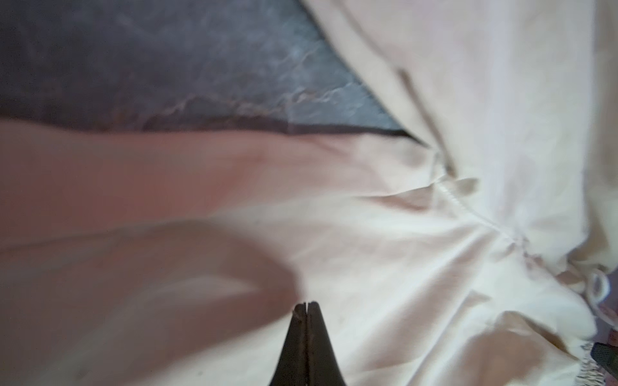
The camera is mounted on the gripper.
Q1. Check whether the distance from the camera to the spot at column 499, row 333 is below 8.6 cm. (yes/no)
A1. No

Q2. Assess if the spot at column 53, row 228 is at a larger distance from the camera than the spot at column 389, row 97. (yes/no)
A2. No

Q3. Camera distance of the spot at column 220, row 306? A rough figure will do. Tell me briefly.
A3. Approximately 9 cm.

Q4. How far into the scene is the spot at column 149, row 16, counting from the camera? A rough figure will do. Tell me briefly.
A4. Depth: 7 cm.

